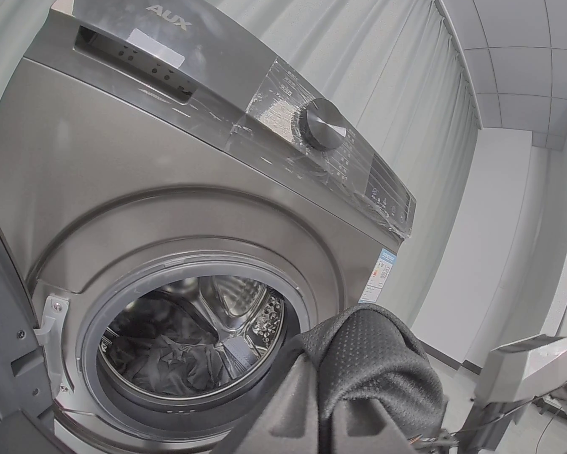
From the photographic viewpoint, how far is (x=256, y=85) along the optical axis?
0.189 m

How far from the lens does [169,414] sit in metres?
0.279

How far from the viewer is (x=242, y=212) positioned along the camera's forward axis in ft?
0.763

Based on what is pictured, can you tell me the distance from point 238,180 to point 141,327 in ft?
1.767

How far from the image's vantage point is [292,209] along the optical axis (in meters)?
0.248

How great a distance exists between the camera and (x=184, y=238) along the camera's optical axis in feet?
0.690

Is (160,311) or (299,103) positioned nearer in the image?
(299,103)

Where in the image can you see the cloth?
(374, 361)

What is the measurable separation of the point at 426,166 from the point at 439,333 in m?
1.779

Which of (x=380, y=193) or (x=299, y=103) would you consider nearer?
(x=299, y=103)

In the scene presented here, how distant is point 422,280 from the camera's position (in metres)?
1.894

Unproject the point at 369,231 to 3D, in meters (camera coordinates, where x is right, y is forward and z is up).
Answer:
(0.136, 0.329, -0.007)

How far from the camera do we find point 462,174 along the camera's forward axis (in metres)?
1.934

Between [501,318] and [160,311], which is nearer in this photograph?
[160,311]

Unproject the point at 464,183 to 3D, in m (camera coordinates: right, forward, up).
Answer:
(2.119, 2.031, 0.555)

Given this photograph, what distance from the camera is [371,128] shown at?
1005 mm

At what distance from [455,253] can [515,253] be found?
0.697m

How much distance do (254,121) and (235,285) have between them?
18.65 inches
